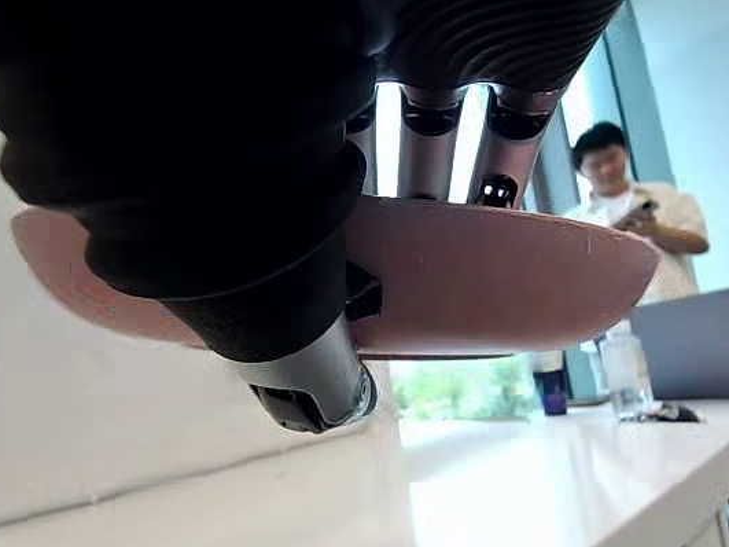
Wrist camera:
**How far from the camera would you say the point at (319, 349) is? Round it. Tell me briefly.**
9 centimetres or so.

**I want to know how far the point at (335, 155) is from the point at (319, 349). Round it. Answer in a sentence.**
It's about 4 centimetres.

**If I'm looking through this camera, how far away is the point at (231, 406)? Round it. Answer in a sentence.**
Its depth is about 66 centimetres.

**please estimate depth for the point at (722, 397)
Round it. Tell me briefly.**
About 85 centimetres from the camera.

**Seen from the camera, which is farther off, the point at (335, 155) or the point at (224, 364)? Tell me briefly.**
The point at (224, 364), by depth.

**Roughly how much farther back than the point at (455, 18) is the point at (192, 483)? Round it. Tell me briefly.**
Roughly 52 centimetres.

